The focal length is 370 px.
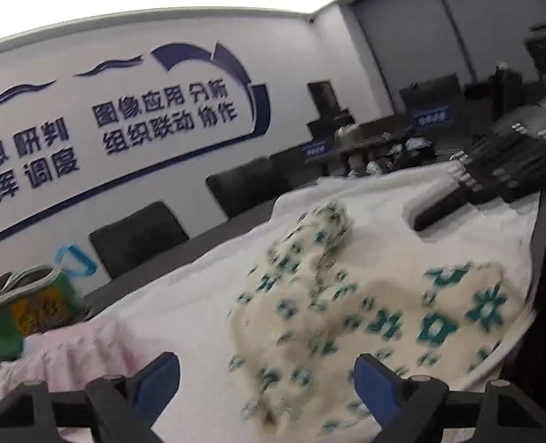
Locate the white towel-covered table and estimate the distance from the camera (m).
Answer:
[195,311], 0.481 m

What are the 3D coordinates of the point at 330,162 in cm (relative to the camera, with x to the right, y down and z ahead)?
(16.4, -17.3, 103.8)

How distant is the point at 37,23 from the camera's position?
2.17 m

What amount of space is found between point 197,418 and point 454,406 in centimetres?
21.2

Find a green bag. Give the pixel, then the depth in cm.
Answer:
(23,311), 60.9 cm

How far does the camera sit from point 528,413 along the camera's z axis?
2.47 inches

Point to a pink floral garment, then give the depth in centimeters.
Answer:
[72,355], 32.6 centimeters

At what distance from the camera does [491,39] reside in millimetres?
3112

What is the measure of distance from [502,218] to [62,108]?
2901 mm

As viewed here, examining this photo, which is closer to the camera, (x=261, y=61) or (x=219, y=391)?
(x=219, y=391)

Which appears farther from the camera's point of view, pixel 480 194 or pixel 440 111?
pixel 440 111

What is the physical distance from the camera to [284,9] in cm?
382.8

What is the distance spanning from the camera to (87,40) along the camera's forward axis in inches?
99.96

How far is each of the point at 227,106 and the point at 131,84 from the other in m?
0.95

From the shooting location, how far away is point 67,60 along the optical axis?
242.7cm

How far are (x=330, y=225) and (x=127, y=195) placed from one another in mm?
2513

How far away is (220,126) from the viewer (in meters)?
3.27

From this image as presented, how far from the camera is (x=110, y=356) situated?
1.101 feet

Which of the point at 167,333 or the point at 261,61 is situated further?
the point at 261,61

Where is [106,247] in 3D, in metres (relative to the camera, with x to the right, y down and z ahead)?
(-0.833, 0.111, 1.688)
